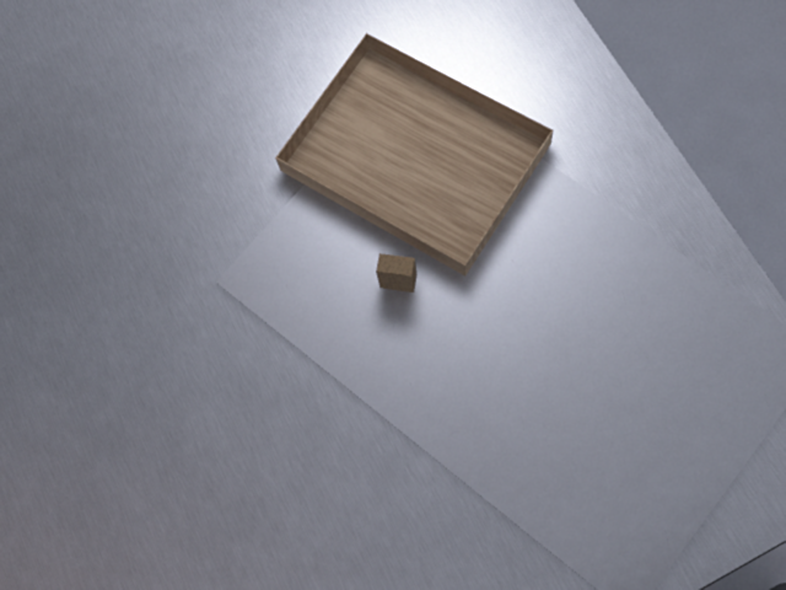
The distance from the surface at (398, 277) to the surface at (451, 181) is 14.8 cm.
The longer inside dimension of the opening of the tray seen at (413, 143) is 24.5 cm.
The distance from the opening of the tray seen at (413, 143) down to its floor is 3.1 cm.
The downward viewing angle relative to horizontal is 71 degrees.
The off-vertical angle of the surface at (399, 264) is 90 degrees.
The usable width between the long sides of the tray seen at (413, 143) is 18.4 cm.
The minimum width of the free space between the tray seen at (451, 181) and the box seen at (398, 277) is 2.6 cm.
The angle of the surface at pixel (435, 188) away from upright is 90 degrees.
